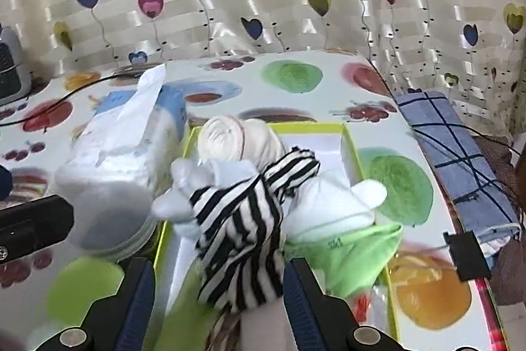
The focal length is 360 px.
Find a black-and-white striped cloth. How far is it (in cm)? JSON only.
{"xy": [239, 248], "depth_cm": 18.9}
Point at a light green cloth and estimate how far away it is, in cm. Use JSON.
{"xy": [352, 258], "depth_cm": 20.4}
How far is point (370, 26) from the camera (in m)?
0.590
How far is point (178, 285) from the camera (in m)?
0.245
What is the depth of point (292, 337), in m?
0.169
